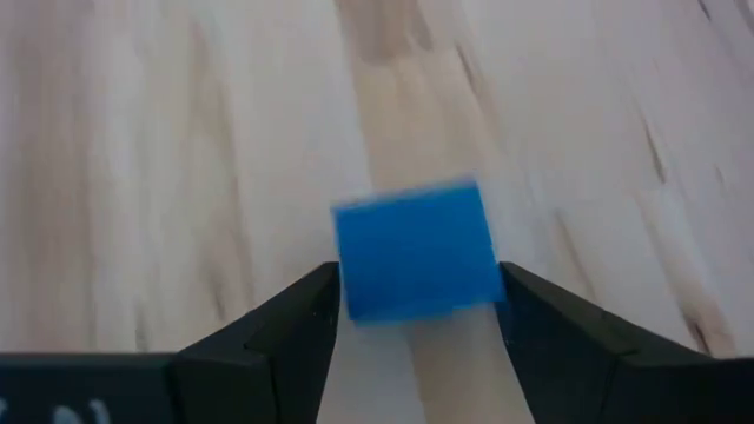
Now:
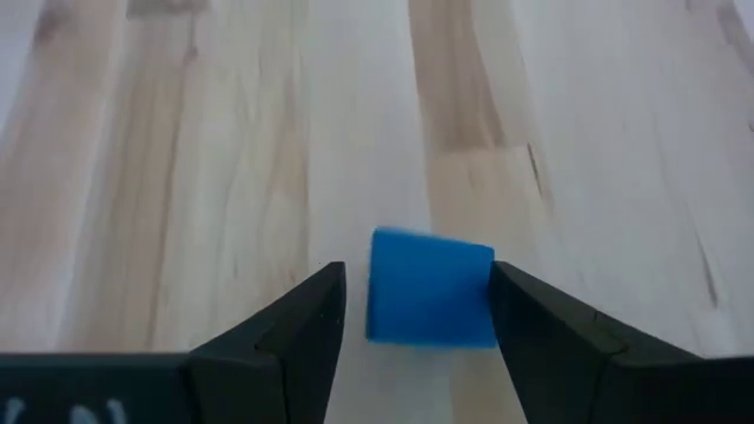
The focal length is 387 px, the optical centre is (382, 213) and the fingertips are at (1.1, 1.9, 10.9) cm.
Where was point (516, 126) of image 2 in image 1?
[444, 28]
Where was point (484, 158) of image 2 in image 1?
[412, 66]
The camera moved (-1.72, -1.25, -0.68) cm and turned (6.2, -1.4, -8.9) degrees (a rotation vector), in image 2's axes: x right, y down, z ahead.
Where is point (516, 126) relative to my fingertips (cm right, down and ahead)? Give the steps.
Same point in image 1: (444, 28)
Lens distortion: small
Without the rotation = (444, 28) rotated by (-6.2, 1.4, 8.9) degrees = (475, 88)
Disparity in x = 475 - 516 = -41 px
Pixels from centre = 475 - 382 = 93 px
Depth = (focal length * move right - pixels from centre * move ahead) / disparity = (387 * (-1.72) - 93 * (-0.68)) / (-41) = (-665.64 - (-63.24)) / (-41) = -602.4 / (-41) = 14.7 cm
Right of the camera = (x - centre x) * depth / focal length = (516 - 382) * 14.7 / 387 = 5.1 cm
Down from the camera = (y - centre y) * depth / focal length = (126 - 213) * 14.7 / 387 = -3.3 cm
Offset = (right, down, depth) - fingertips = (5.1, -3.3, 14.7) - (1.1, 1.9, 10.9) = (4.0, -5.2, 3.8) cm
Is that point where the fingertips would close? no
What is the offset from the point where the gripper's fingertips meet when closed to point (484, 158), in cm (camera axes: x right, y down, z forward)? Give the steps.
Same point in image 1: (412, 66)
Lens distortion: small
Without the rotation = (412, 66) rotated by (-6.2, 1.4, 8.9) degrees = (439, 119)
Disparity in x = 439 - 484 = -45 px
Pixels from centre = 439 - 382 = 57 px
Depth = (focal length * move right - pixels from centre * move ahead) / disparity = (387 * (-1.72) - 57 * (-0.68)) / (-45) = (-665.64 - (-38.76)) / (-45) = -626.88 / (-45) = 13.9 cm
Right of the camera = (x - centre x) * depth / focal length = (484 - 382) * 13.9 / 387 = 3.7 cm
Down from the camera = (y - centre y) * depth / focal length = (158 - 213) * 13.9 / 387 = -2.0 cm
Offset = (right, down, depth) - fingertips = (3.7, -2.0, 13.9) - (1.1, 1.9, 10.9) = (2.6, -3.9, 3.0) cm
Is that point where the fingertips would close? no
